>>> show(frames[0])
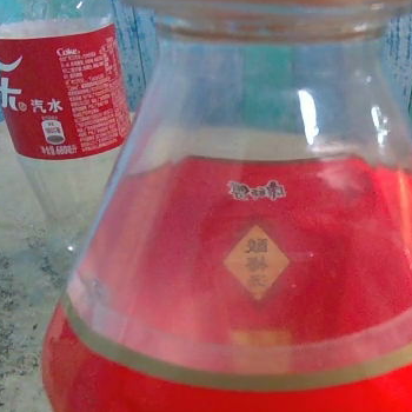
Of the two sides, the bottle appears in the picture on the left.
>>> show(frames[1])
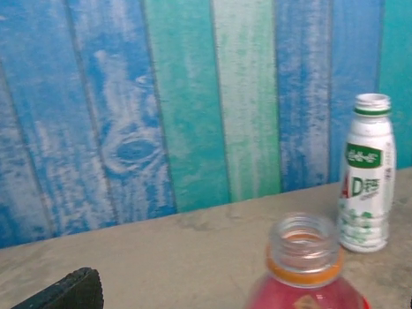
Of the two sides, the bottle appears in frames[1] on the right.
